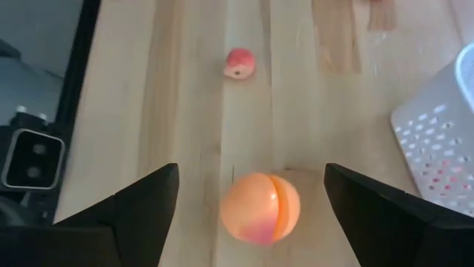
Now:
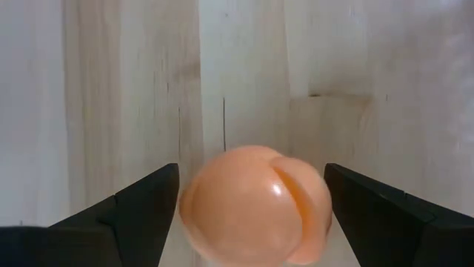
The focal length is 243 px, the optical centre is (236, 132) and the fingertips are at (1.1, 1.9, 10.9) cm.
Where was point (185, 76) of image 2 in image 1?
[211, 152]
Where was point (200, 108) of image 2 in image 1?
[219, 172]
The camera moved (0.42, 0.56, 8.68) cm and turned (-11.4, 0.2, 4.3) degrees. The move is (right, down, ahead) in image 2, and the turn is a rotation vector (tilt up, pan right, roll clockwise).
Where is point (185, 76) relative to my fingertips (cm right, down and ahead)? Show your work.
Same point in image 1: (211, 152)
Lens distortion: small
Corrected for the turn = (211, 152) rotated by (11.4, -0.2, -4.3) degrees = (210, 105)
Shift in y = 105 - 76 = 29 px
Pixels from centre = 105 - 132 = -27 px
Depth = (focal length * move down - pixels from centre * move ahead) / shift = (243 * 0.56 - (-27) * 8.68) / 29 = (136.08 - (-234.36)) / 29 = 370.44 / 29 = 12.8 cm
Right of the camera = (x - centre x) * depth / focal length = (185 - 236) * 12.8 / 243 = -2.7 cm
Down from the camera = (y - centre y) * depth / focal length = (76 - 132) * 12.8 / 243 = -2.9 cm
Offset = (right, down, depth) - fingertips = (-2.7, -2.9, 12.8) - (1.1, 1.9, 10.9) = (-3.8, -4.8, 1.9) cm
Would closing now pinch that exact spot? no
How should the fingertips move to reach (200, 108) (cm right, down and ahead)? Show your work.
Same point in image 1: (219, 172)
Lens distortion: small
Corrected for the turn = (219, 172) rotated by (11.4, -0.2, -4.3) degrees = (220, 125)
Shift in x = 220 - 200 = 20 px
Pixels from centre = 220 - 236 = -16 px
Depth = (focal length * move right - pixels from centre * move ahead) / shift = (243 * 0.42 - (-16) * 8.68) / 20 = (102.06 - (-138.88)) / 20 = 240.94 / 20 = 12.0 cm
Right of the camera = (x - centre x) * depth / focal length = (200 - 236) * 12.0 / 243 = -1.8 cm
Down from the camera = (y - centre y) * depth / focal length = (108 - 132) * 12.0 / 243 = -1.2 cm
Offset = (right, down, depth) - fingertips = (-1.8, -1.2, 12.0) - (1.1, 1.9, 10.9) = (-2.9, -3.1, 1.1) cm
Would closing now pinch that exact spot? no
